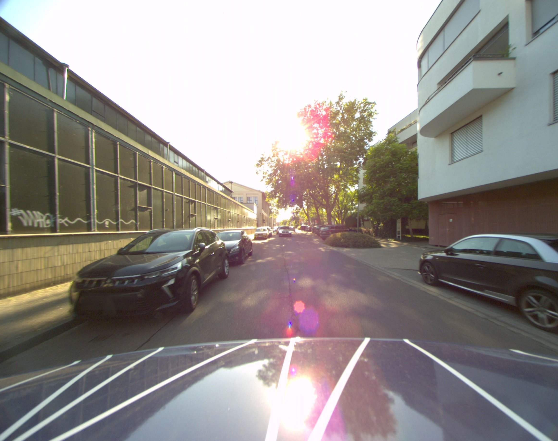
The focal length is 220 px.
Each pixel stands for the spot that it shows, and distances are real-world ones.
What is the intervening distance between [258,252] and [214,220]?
20.8 ft

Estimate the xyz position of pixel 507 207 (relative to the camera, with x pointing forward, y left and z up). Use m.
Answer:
(8.97, -9.99, 0.56)

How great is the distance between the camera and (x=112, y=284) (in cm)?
339

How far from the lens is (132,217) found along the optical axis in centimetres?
859

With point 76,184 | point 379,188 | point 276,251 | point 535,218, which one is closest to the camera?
point 76,184

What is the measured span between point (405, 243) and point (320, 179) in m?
15.1

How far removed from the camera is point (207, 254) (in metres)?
5.58

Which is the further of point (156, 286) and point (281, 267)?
point (281, 267)

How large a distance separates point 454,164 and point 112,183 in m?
14.5

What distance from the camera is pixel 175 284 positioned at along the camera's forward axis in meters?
3.65

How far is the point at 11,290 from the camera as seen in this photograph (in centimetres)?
480

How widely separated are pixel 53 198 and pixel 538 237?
1563 cm

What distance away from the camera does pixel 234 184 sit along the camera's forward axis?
205ft

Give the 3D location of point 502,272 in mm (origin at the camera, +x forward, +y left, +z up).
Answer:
(3484, -3838, -892)

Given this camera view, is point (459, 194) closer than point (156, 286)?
No

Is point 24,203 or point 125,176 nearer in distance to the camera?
point 24,203

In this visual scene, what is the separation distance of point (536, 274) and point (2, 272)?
374 inches

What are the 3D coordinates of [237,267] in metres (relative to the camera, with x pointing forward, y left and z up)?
(9.19, 1.71, -1.98)

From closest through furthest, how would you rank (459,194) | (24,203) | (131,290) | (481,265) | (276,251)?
(131,290) < (481,265) < (24,203) < (459,194) < (276,251)

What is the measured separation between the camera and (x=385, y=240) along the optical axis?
2048 cm

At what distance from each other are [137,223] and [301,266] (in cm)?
668

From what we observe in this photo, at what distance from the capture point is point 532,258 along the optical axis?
317cm

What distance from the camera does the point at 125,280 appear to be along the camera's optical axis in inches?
136
